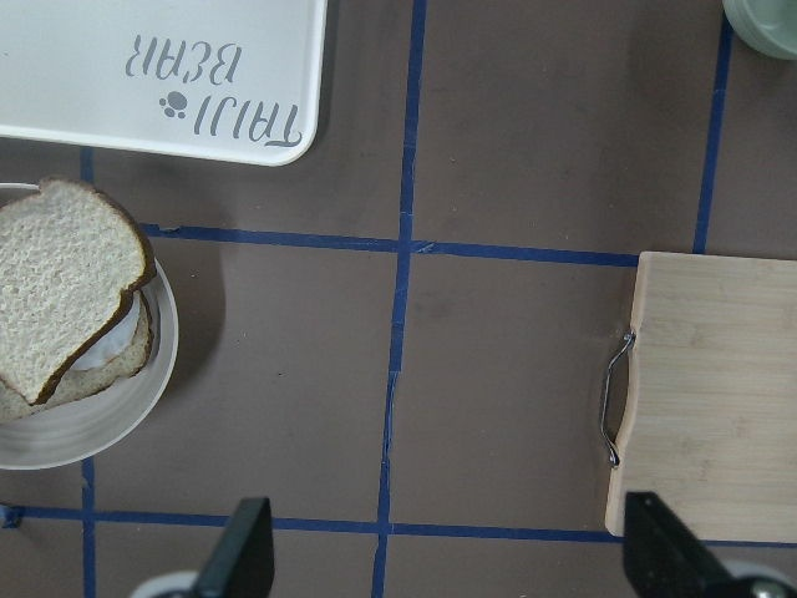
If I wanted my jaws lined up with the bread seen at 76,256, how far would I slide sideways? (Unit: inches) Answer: left by 8.5 inches
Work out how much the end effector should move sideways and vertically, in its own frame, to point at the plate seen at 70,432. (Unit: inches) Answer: left by 10.7 inches, down by 3.1 inches
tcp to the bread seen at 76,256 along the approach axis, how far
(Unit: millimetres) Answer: 209 millimetres
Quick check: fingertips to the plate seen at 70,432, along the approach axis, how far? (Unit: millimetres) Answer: 283 millimetres
